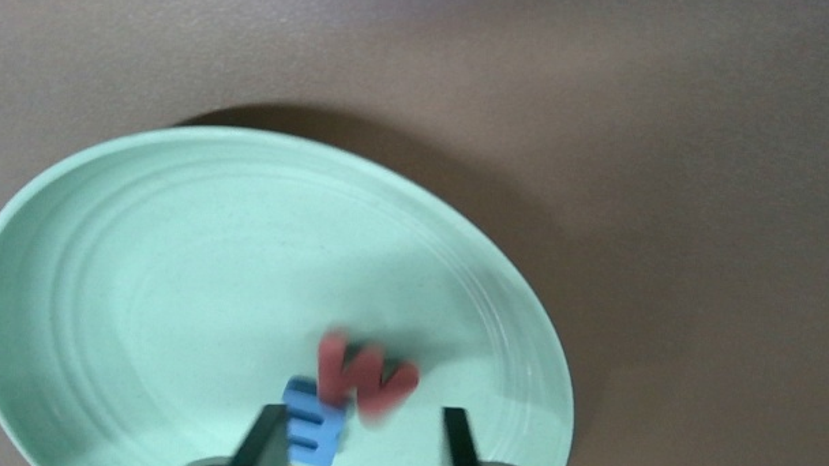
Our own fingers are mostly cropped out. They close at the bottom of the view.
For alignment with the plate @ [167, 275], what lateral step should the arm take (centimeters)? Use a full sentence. With respect to the gripper tips, the lateral displacement of the plate is 6.8 cm to the left.
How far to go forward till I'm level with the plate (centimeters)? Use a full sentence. Projected onto the approach axis, the distance from the fingertips to the plate comes to 1.9 cm.
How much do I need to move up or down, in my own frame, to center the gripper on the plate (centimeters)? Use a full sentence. To bring the jaws onto the plate vertically in the wrist view, the gripper should travel 5.2 cm up.
